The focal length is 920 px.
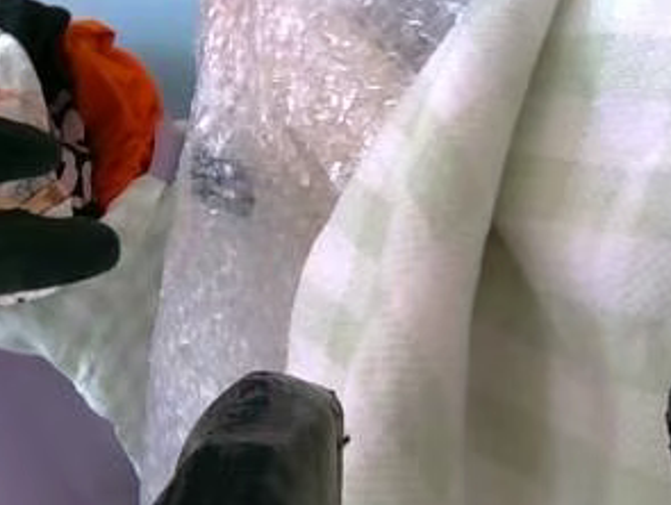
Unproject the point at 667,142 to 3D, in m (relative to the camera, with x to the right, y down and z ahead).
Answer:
(0.054, -0.018, 0.145)

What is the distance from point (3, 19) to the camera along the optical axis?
1.825ft

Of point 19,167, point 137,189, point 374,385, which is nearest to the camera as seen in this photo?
point 374,385

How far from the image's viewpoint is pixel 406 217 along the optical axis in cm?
15.4

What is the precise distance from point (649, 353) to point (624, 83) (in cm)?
4.8

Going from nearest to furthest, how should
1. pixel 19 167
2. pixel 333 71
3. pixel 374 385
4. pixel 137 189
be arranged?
pixel 374 385
pixel 333 71
pixel 19 167
pixel 137 189

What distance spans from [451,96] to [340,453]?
0.252ft

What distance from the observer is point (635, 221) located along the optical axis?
0.472ft

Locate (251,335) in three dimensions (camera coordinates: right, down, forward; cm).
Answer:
(-2.3, 2.4, 26.9)

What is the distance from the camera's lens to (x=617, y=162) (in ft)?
0.49

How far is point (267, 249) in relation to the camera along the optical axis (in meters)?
0.27

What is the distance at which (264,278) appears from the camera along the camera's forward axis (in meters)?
0.27

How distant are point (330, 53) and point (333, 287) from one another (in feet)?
0.33

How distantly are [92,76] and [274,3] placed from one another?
344mm

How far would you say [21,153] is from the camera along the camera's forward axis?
0.33 metres

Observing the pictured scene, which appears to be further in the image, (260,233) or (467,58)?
(260,233)

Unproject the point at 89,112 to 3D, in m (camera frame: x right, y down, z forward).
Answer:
(-0.145, -0.082, 0.585)

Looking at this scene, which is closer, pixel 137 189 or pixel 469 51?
pixel 469 51

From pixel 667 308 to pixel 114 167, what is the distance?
482 millimetres

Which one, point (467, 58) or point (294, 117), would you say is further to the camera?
point (294, 117)

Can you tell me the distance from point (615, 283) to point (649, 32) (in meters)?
0.04

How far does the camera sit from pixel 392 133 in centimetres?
16.4

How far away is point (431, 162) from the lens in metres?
0.15
